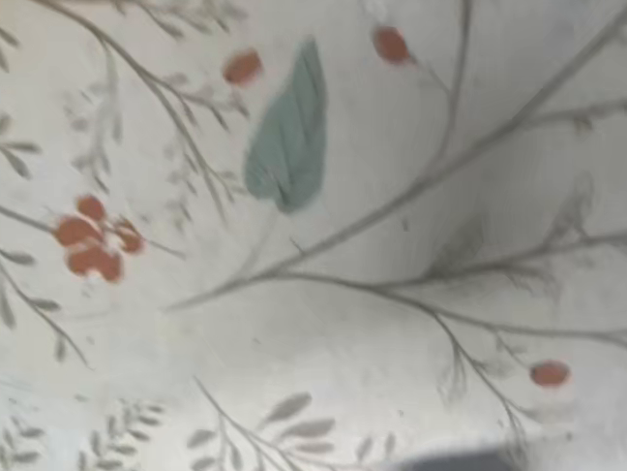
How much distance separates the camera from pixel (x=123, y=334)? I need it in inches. 6.3 inches
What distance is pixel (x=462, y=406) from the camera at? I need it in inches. 5.5 inches
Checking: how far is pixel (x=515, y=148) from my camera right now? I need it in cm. 12.9 centimeters
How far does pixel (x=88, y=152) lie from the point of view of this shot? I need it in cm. 15.5 centimeters
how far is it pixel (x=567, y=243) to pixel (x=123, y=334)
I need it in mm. 102 millimeters
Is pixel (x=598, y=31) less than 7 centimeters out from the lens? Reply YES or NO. NO
